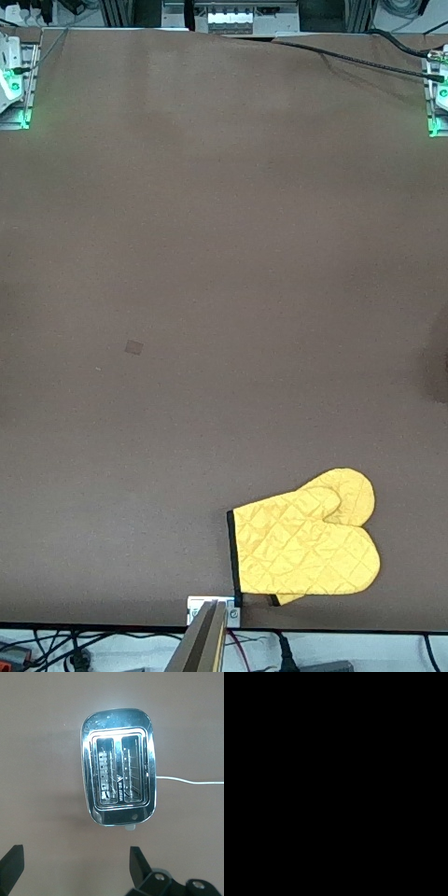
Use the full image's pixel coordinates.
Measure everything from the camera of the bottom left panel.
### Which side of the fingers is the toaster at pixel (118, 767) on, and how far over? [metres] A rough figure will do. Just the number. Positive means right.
0.07

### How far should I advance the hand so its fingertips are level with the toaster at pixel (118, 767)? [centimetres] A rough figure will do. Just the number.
23

